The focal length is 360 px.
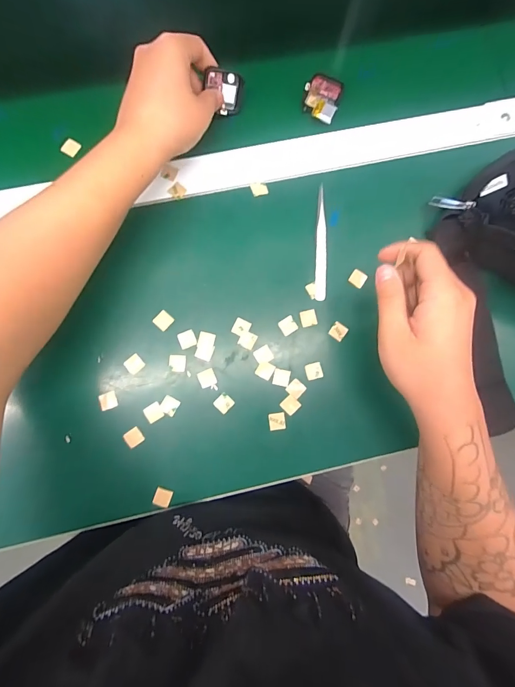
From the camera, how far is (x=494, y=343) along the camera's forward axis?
0.367 meters

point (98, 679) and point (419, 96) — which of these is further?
point (419, 96)

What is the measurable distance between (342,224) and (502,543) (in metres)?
0.317

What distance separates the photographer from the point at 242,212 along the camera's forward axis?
37.2cm

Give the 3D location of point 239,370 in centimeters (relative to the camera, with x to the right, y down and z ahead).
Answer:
(-1.7, 2.7, 35.4)

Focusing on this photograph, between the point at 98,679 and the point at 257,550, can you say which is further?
the point at 257,550

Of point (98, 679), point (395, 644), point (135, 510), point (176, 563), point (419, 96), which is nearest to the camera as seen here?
point (98, 679)

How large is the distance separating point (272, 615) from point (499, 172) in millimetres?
400

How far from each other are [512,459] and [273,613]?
56.62 inches

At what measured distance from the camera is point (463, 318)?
26.4cm

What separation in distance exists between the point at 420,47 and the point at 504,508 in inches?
26.78

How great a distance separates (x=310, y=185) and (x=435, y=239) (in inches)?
5.63

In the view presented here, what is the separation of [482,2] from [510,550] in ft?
4.377

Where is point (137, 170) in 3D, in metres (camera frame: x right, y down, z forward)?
(-0.096, -0.139, 0.290)

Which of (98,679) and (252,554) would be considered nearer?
(98,679)

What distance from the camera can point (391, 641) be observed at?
201 mm

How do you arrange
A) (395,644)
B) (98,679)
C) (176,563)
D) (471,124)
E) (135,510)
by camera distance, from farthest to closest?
(471,124) > (135,510) > (176,563) > (395,644) > (98,679)

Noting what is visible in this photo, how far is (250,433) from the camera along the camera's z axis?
351mm

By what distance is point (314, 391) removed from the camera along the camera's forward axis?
1.170ft

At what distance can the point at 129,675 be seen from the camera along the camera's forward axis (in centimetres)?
17.1

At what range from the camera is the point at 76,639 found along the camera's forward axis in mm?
187

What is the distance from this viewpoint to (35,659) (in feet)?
0.553

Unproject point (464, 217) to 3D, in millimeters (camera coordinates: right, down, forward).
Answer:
(204, -125, 356)
